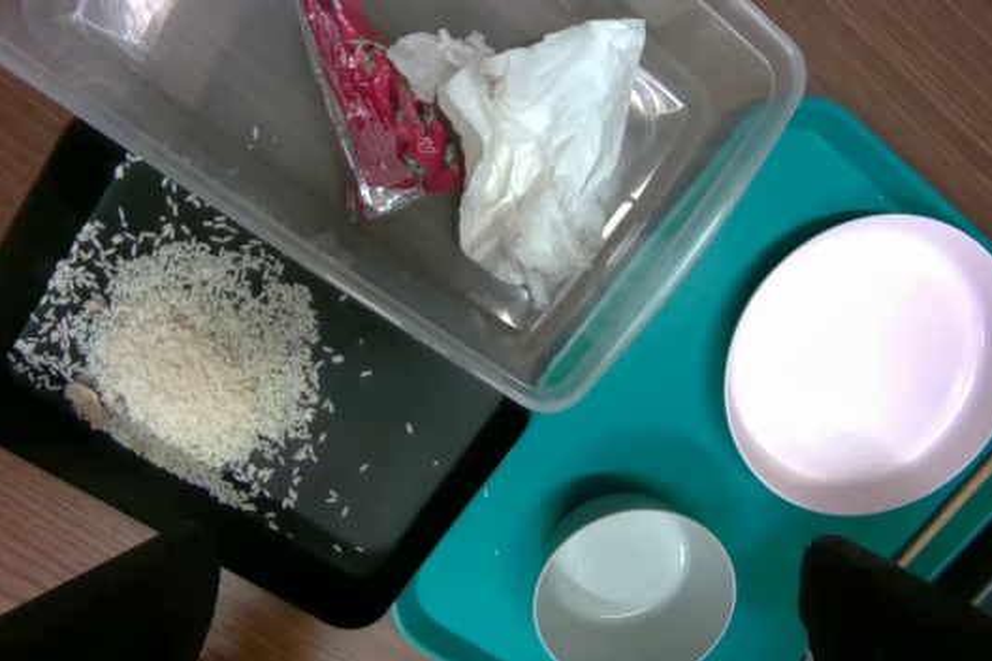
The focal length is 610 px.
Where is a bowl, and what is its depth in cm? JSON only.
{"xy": [637, 577], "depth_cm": 40.6}
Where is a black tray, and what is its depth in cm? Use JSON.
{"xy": [23, 420], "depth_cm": 34.9}
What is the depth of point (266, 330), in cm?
35.5
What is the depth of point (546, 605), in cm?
38.3
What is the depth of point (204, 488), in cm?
37.5
